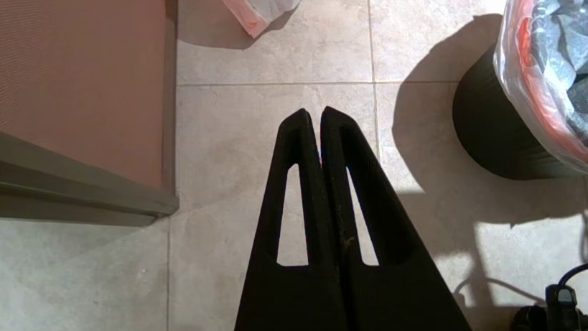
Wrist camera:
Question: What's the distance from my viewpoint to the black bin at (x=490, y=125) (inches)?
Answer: 23.7

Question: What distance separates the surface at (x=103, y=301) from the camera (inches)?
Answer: 26.1

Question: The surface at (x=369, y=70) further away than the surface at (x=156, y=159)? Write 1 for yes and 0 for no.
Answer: 1

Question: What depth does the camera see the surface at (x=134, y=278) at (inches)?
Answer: 26.4

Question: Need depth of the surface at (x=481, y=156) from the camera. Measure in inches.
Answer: 27.1

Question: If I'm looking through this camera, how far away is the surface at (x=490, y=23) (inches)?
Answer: 30.7

